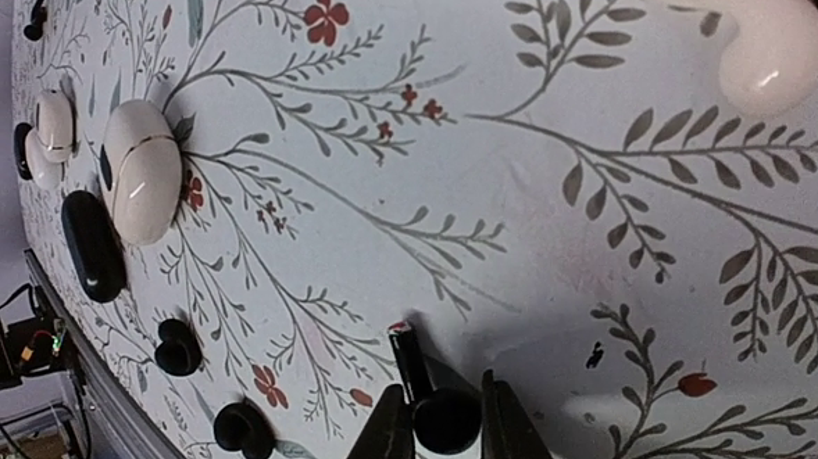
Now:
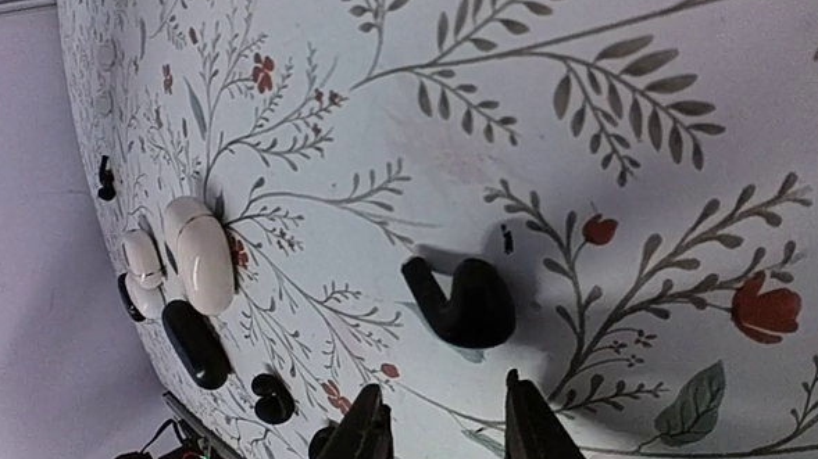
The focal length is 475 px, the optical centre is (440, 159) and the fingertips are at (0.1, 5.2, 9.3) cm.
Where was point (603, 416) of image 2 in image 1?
out of view
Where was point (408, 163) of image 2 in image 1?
[510, 235]
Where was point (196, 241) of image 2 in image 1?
[147, 166]
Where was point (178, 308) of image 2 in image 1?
[83, 202]
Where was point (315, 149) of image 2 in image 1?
[372, 149]
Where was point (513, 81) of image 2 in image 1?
[694, 225]
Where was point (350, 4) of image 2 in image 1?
[517, 19]
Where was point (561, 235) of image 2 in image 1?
[657, 374]
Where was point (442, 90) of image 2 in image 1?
[602, 188]
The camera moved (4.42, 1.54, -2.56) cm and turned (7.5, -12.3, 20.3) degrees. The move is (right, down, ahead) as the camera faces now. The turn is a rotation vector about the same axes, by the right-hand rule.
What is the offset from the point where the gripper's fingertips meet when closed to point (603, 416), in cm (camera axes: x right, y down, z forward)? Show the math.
Same point in image 1: out of view, so can't triangulate
Depth ~ 8.6 cm
Right of the camera ~ 3.4 cm
Down from the camera ~ 5.4 cm
Offset = (right, down, depth) - fingertips = (3.4, 5.4, 8.6) - (0.1, 5.2, 9.3) = (3.3, 0.2, -0.7) cm
Between the fingers? maybe
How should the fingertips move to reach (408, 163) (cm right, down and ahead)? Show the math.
Same point in image 1: (510, 235)
Lens distortion: small
Without the rotation = (510, 235) rotated by (-7.5, 12.3, -20.3) degrees = (657, 255)
Shift in x = 657 - 408 = 249 px
Pixels from centre = 657 - 440 = 217 px
Depth = (focal length * move right - pixels from centre * move ahead) / shift = (475 * 4.42 - 217 * (-2.56)) / 249 = (2099.5 - (-555.52)) / 249 = 2655.02 / 249 = 10.7 cm
Right of the camera = (x - centre x) * depth / focal length = (408 - 440) * 10.7 / 475 = -0.7 cm
Down from the camera = (y - centre y) * depth / focal length = (163 - 159) * 10.7 / 475 = 0.1 cm
Offset = (right, down, depth) - fingertips = (-0.7, 0.1, 10.7) - (0.1, 5.2, 9.3) = (-0.8, -5.1, 1.4) cm
Between the fingers? no
